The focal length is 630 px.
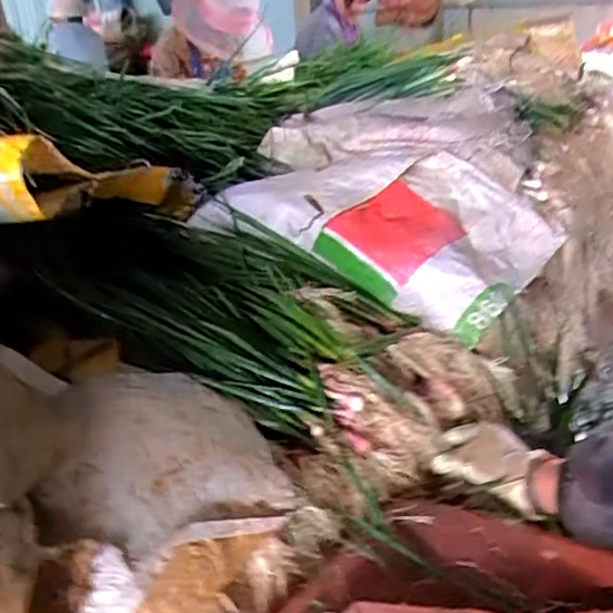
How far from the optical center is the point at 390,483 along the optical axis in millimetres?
641

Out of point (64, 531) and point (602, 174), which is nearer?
point (64, 531)

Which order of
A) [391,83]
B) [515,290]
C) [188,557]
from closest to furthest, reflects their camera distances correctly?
1. [188,557]
2. [515,290]
3. [391,83]

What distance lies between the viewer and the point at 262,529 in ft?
1.695

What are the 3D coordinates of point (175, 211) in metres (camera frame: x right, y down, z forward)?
(-0.228, -0.166, 1.089)

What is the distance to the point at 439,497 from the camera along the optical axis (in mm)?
630

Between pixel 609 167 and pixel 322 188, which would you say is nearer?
pixel 322 188

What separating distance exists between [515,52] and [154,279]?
83.4cm

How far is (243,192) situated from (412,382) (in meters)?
0.429

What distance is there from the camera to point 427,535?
566 mm

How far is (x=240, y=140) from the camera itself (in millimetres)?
1100

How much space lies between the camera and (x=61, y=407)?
63.5cm

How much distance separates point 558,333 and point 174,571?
790 millimetres

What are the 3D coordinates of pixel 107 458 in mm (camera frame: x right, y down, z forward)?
(-179, 137, 565)

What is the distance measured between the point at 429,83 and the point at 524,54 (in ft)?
0.613

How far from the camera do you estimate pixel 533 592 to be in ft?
1.676

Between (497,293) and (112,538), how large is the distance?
56.0 cm

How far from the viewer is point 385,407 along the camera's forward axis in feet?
2.192

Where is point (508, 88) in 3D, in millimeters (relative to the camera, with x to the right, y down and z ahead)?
(368, -397, 1140)

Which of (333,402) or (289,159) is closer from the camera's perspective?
(333,402)

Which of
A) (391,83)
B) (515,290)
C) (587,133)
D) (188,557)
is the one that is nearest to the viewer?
(188,557)

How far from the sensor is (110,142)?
94.1cm

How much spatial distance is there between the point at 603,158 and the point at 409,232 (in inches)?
15.53
